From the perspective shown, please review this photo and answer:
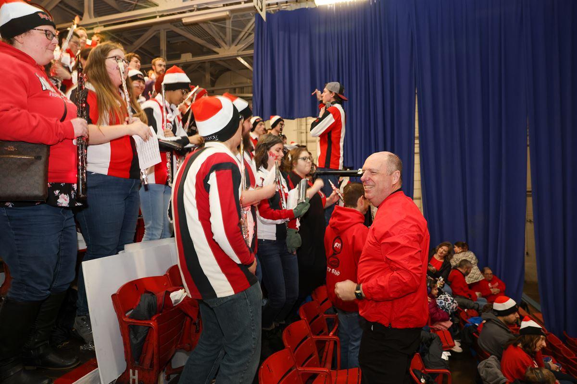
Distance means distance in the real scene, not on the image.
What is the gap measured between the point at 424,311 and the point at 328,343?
1.06m

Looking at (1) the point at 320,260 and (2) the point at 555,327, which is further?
(2) the point at 555,327

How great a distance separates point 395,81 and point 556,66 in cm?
202

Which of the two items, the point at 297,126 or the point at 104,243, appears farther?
the point at 297,126

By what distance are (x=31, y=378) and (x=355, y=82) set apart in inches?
199

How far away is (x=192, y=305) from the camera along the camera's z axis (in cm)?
222

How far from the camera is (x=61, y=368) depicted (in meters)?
1.87

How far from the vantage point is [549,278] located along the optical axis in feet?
15.8

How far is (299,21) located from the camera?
569cm

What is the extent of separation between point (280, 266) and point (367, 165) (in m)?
1.28

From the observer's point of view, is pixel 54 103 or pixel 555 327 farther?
pixel 555 327

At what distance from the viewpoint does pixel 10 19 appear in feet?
5.24

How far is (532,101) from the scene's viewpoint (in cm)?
489

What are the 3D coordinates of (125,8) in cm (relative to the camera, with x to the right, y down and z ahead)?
(-375, -424, 838)

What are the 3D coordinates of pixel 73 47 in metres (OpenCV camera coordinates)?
(-2.16, -1.46, 3.67)

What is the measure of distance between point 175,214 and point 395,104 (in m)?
4.44

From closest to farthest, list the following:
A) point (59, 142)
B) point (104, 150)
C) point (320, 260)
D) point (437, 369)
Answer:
point (59, 142), point (104, 150), point (437, 369), point (320, 260)

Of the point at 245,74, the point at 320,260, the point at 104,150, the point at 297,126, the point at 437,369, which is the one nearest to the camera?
the point at 104,150

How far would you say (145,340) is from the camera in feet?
6.38

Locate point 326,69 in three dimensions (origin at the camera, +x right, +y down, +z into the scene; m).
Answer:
(0.58, -1.89, 5.62)

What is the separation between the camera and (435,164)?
17.5 ft

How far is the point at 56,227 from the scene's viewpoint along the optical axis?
5.51 feet

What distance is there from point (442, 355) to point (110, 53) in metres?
3.87
